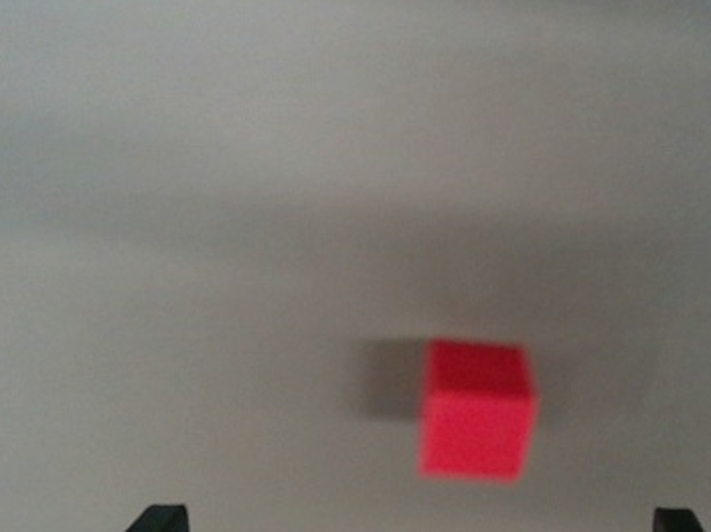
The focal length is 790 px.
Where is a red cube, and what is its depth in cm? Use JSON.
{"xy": [477, 409], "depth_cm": 25.7}
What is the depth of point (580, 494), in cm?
31.6
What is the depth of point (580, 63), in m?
0.24
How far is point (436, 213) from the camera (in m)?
0.27
